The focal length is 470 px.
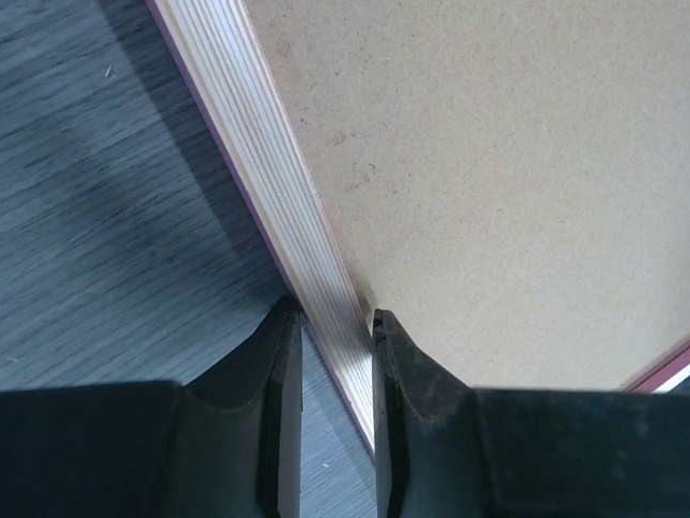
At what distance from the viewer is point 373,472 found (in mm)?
222

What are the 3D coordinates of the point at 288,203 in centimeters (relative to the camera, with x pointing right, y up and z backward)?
(-1.6, 1.5, -13.0)

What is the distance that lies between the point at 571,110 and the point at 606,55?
0.79 inches

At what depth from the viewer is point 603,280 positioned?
223mm

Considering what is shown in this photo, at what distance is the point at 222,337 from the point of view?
147 mm

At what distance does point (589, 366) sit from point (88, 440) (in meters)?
0.279

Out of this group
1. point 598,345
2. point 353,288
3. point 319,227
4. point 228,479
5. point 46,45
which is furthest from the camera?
point 598,345

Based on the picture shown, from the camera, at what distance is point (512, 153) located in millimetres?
160

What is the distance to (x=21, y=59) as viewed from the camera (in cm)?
9.4

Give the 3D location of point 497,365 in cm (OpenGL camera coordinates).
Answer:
(7.2, -5.0, -21.9)

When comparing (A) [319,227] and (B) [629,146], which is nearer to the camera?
(A) [319,227]

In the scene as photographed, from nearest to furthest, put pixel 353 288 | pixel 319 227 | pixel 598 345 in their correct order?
1. pixel 319 227
2. pixel 353 288
3. pixel 598 345

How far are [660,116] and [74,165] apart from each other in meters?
0.206

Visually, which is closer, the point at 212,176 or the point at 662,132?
the point at 212,176

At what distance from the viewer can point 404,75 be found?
12.9 cm

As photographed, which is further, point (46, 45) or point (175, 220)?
point (175, 220)

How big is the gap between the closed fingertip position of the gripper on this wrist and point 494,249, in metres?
0.070

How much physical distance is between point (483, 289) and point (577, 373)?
0.114m

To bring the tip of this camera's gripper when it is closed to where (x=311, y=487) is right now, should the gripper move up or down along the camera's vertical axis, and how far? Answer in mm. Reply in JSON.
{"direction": "down", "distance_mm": 82}

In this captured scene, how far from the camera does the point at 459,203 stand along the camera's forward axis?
6.32 inches

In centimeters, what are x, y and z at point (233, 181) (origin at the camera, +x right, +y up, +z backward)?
(-3.0, 2.1, -12.5)

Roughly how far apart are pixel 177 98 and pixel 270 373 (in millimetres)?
68

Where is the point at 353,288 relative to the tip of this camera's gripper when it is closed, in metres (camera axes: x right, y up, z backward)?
(0.004, 0.009, -0.009)

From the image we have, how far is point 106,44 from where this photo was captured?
9.9cm

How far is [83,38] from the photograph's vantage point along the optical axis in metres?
0.097

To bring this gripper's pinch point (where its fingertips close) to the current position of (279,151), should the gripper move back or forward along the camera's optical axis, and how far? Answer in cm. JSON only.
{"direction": "back", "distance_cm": 2.7}

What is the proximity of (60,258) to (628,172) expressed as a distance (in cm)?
20.7
